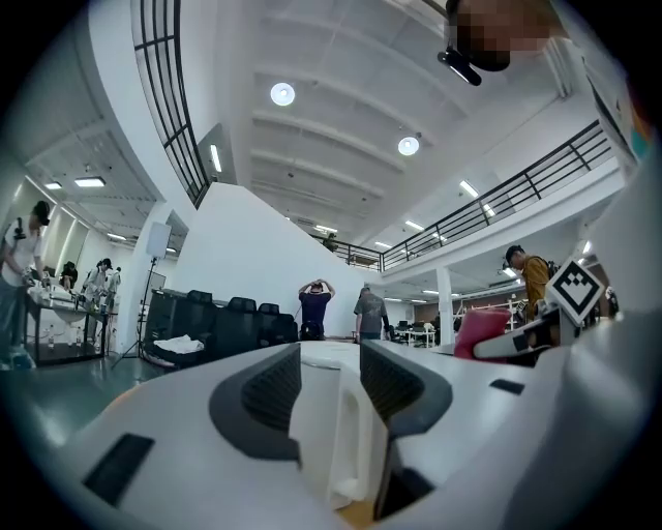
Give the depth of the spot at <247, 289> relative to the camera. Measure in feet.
8.6
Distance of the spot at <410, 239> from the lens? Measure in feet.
16.0
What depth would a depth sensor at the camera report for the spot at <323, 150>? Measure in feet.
15.5
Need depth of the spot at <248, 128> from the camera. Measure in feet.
11.9
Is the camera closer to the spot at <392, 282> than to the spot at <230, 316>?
no
